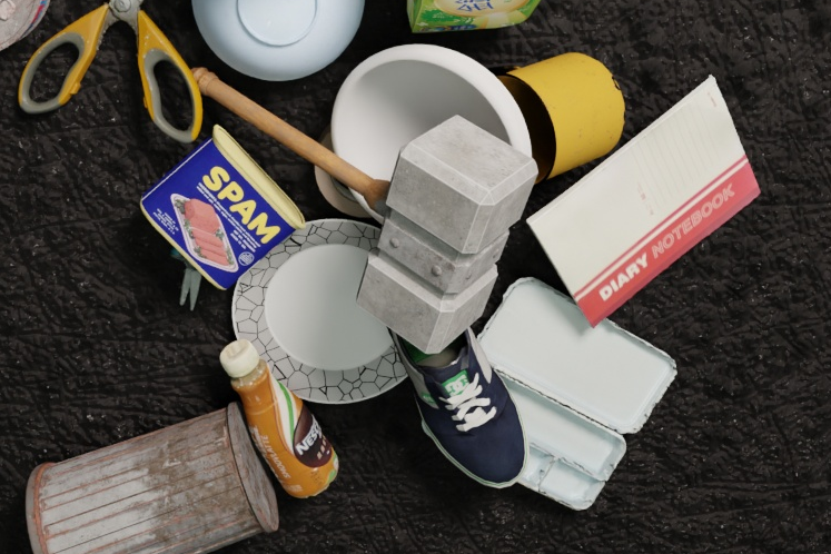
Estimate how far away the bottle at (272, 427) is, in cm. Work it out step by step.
Edges: (228, 344), (324, 491)
Actual size ≈ 16.3 cm
Size in the image = √((324 − 228)² + (491 − 344)²) = 176 px
Focal length ≈ 1020 px
Distance from the camera = focal length × actual size ÷ size in the image = 1020 × 16.3 ÷ 176 = 94.5 cm
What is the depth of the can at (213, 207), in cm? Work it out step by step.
Edges: (178, 163), (265, 255)
Actual size ≈ 11.0 cm
Size in the image = √((265 − 178)² + (255 − 163)²) = 127 px
Distance from the camera = focal length × actual size ÷ size in the image = 1020 × 11.0 ÷ 127 = 88.3 cm
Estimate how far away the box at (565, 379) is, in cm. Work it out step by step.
Edges: (483, 326), (645, 423)
Actual size ≈ 18.3 cm
Size in the image = √((645 − 483)² + (423 − 326)²) = 189 px
Distance from the camera = focal length × actual size ÷ size in the image = 1020 × 18.3 ÷ 189 = 98.8 cm
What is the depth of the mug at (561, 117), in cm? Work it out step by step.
Edges: (548, 58), (588, 163)
Actual size ≈ 9.7 cm
Size in the image = √((588 − 548)² + (163 − 58)²) = 112 px
Distance from the camera = focal length × actual size ÷ size in the image = 1020 × 9.7 ÷ 112 = 88.3 cm
